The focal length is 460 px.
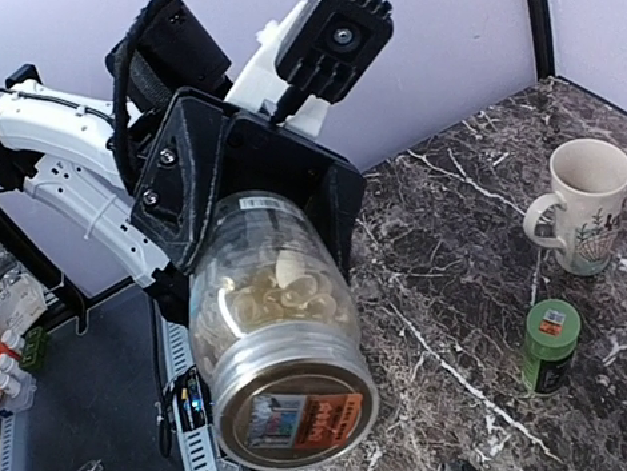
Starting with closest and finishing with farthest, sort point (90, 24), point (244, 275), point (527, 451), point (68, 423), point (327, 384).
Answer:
point (327, 384) → point (244, 275) → point (527, 451) → point (90, 24) → point (68, 423)

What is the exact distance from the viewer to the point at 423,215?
0.65 meters

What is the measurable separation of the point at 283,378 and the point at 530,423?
1.333ft

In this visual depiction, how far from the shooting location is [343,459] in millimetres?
437

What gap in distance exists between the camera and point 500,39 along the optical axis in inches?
30.12

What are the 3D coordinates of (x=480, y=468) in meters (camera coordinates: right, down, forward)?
(0.166, 0.222, 0.382)

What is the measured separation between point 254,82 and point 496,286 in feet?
1.38

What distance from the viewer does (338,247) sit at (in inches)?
7.17

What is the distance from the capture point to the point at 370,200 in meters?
0.70

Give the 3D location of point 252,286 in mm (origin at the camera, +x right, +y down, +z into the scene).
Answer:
(-15, 13, 115)

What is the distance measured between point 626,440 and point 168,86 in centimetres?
49.3

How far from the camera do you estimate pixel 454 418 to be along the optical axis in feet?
1.41

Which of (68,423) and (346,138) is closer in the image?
(68,423)

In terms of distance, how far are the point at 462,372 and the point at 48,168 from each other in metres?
0.51

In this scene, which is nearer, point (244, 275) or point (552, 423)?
point (244, 275)

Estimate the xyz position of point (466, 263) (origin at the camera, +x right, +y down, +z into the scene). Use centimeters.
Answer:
(19.5, 3.4, 56.1)

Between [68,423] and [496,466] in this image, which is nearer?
[496,466]

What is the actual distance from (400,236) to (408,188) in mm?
100

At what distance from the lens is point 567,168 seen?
1.476 ft

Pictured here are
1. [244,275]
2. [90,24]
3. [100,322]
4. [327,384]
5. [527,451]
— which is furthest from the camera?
[100,322]

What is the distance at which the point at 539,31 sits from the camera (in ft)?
2.50

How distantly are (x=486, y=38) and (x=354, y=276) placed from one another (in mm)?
517

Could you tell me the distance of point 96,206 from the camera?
18.61 inches
